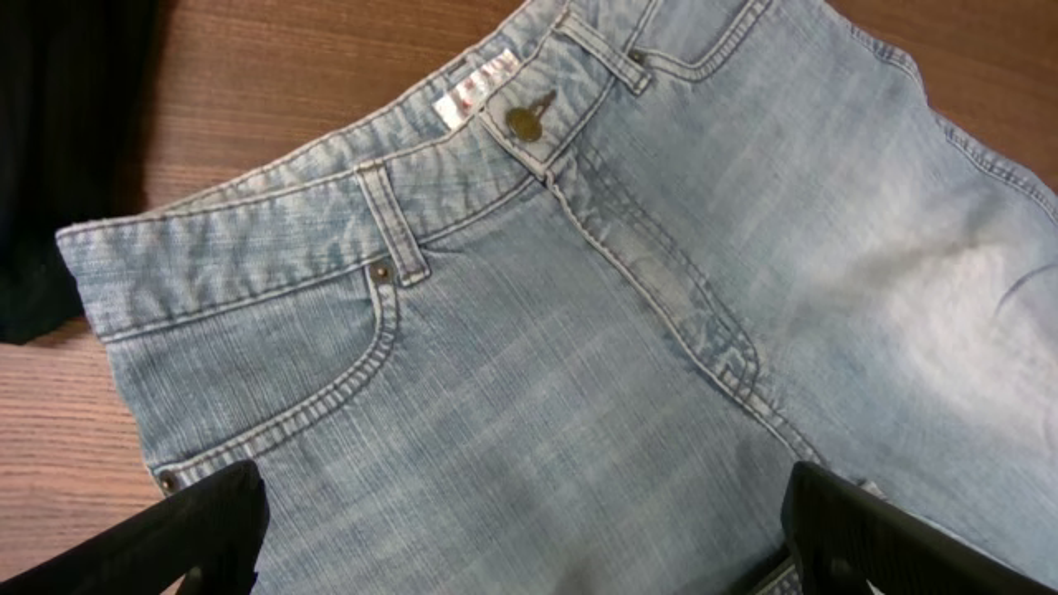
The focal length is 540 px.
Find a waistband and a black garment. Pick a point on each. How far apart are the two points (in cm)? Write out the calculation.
Waistband: at (399, 179), depth ≈ 23.6 cm
Black garment: at (75, 42), depth ≈ 18.5 cm
Difference in the image plane ≈ 10.8 cm
Depth difference = 23.6 - 18.5 = 5.1 cm
Straight-line distance = √(difference in the image plane² + depth difference²) = √(10.8² + 5.1²) = 11.9 cm
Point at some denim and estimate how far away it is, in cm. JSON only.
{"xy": [718, 288], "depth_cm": 26.8}
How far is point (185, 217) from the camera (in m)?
0.21
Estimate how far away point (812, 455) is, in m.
0.27
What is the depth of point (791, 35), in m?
0.30
